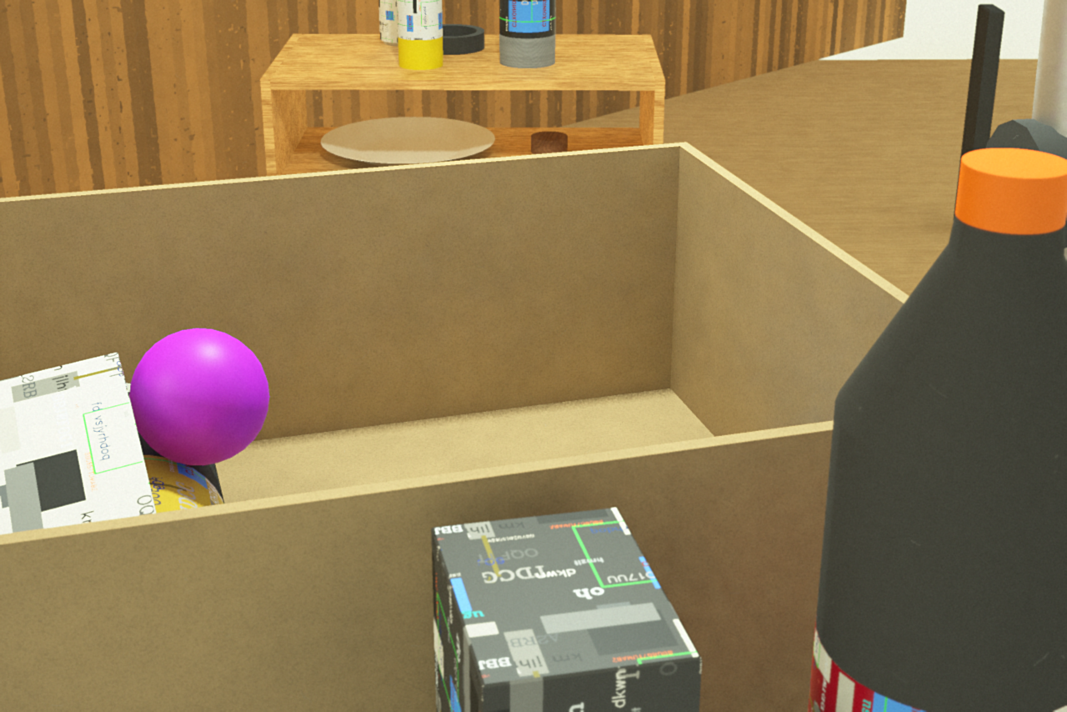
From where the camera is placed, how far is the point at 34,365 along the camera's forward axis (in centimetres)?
89.9

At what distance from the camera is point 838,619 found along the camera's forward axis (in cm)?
47.2

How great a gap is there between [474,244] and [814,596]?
1.298 feet

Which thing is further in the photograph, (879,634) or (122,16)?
(122,16)

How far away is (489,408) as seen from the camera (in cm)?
99.7

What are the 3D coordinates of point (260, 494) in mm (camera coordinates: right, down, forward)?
(-159, 81, 893)

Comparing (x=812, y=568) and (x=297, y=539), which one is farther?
(x=812, y=568)

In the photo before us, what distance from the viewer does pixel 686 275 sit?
979 mm

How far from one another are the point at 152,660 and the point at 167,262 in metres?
0.395

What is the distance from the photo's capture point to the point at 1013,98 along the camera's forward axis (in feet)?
15.918

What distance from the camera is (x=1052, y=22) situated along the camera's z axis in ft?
2.570

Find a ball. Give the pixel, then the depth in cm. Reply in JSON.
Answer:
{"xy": [199, 397], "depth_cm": 71.8}

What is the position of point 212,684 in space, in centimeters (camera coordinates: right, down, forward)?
(-11.7, 11.9, 55.8)

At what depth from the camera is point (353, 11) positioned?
387.5cm

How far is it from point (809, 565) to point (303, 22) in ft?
11.001

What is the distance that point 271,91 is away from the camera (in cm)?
201.3

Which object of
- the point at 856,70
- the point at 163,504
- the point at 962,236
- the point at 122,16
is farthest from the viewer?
the point at 856,70

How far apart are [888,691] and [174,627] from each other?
248 mm
